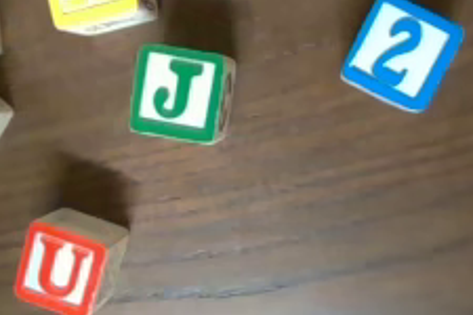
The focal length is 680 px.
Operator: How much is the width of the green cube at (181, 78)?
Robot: 3.3 centimetres
